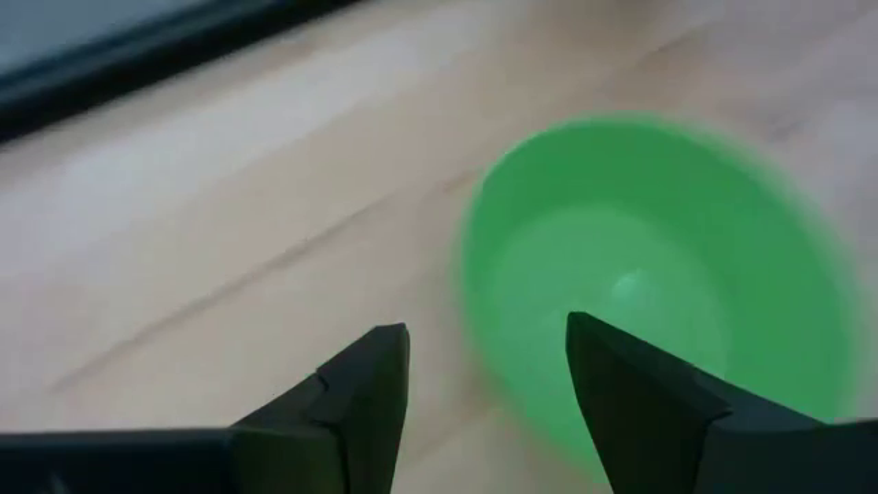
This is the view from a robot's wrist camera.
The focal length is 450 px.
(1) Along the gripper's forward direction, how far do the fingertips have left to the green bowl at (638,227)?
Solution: Approx. 6.3 centimetres.
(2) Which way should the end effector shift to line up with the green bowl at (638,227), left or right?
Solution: Right.
